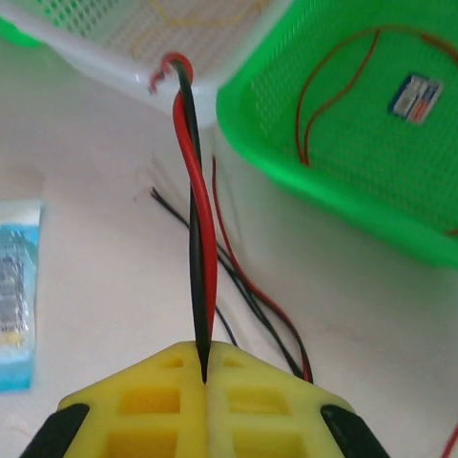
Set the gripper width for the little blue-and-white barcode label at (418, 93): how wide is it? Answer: 3.6 cm.
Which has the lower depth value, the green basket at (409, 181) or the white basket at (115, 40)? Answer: The green basket.
